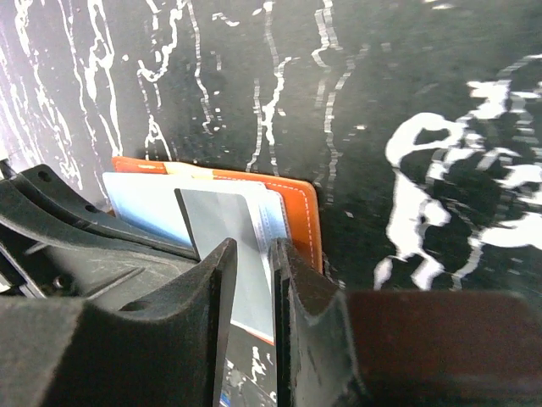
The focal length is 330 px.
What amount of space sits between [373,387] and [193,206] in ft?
0.50

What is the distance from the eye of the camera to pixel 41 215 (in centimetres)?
17.6

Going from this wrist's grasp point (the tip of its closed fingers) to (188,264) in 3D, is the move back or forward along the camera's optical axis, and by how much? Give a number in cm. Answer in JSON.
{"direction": "forward", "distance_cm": 4.1}

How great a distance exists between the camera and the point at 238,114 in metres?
0.14

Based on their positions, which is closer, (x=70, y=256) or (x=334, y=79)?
(x=334, y=79)

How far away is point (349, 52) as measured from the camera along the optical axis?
102 mm

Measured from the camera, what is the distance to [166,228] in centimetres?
20.3

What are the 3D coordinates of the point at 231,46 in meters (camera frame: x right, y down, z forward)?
(-0.016, -0.063, 0.131)

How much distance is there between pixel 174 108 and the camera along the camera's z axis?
0.17 m

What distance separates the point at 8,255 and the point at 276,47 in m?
0.17

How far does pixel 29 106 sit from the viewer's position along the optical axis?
0.33 m

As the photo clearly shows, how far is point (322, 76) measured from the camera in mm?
111

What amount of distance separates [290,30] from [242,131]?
0.155 feet

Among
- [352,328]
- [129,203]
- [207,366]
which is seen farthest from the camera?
[129,203]

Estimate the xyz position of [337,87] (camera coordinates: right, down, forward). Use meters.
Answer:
(0.022, -0.039, 0.109)

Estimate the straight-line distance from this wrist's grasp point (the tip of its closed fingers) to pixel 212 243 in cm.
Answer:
3.7

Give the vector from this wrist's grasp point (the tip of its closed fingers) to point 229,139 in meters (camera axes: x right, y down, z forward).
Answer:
(-0.012, -0.048, 0.004)

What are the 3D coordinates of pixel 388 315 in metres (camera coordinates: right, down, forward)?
(0.011, 0.011, 0.032)

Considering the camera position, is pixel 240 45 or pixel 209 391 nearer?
pixel 209 391

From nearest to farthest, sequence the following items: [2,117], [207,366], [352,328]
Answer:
[352,328] < [207,366] < [2,117]

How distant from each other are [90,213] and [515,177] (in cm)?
20.6

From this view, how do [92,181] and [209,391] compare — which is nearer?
[209,391]

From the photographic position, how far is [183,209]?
182mm

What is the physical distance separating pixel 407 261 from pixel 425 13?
0.253 feet

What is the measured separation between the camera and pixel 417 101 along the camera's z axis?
0.10 m

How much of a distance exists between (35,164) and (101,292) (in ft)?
1.00

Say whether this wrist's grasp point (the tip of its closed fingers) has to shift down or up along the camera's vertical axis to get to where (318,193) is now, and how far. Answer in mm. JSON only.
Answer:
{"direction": "up", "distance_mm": 22}
